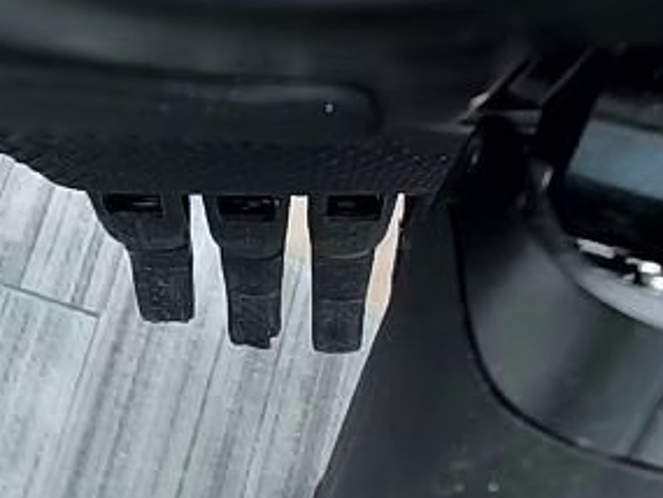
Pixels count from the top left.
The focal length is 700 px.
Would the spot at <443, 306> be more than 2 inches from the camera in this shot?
yes
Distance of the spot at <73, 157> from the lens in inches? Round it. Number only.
3
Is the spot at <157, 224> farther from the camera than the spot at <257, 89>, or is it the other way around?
spot at <157, 224>
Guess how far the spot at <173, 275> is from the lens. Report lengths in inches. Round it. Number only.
7
